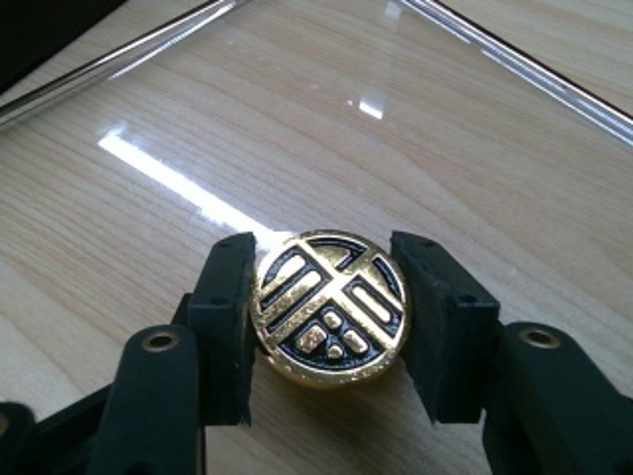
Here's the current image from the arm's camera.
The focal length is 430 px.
Q1. What's the distance to pixel 315,103 from the camera position? Measure in millimeters. Leave out the unit.
A1. 151

Q2. What's the distance to pixel 184,119 from the camera position? Measure in millimeters. Leave out the unit.
A2. 145

Q3. What's the distance to pixel 353,248 from the camera position? Measure in millimeters. Leave out the unit.
A3. 87

